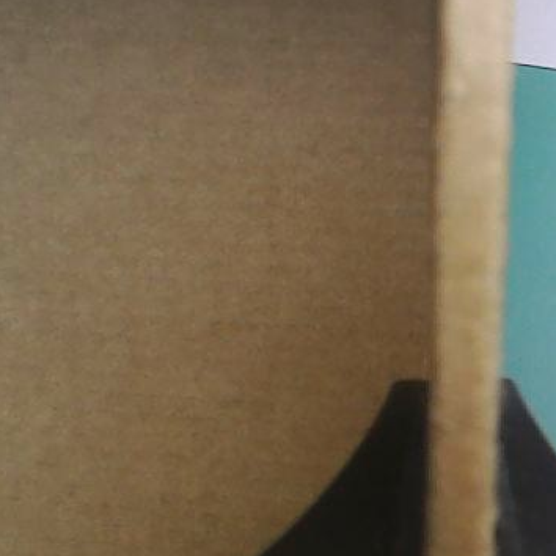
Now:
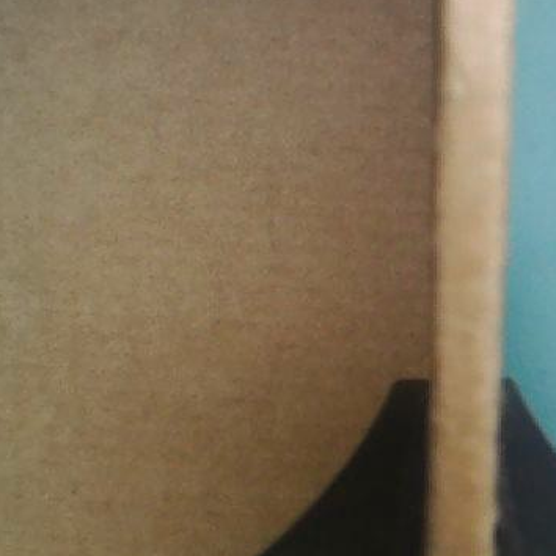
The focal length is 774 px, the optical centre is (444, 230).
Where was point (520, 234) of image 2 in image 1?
out of view
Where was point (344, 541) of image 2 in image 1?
on the gripper
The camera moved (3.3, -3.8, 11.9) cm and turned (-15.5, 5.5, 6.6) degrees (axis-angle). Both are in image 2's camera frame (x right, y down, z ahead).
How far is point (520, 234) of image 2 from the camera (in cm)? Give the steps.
In image 1: out of view, so can't triangulate
Depth by eye ~ 37.4 cm
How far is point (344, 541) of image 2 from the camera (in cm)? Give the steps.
In image 1: it moves with the camera, so can't triangulate
Depth by eye ~ 7.5 cm
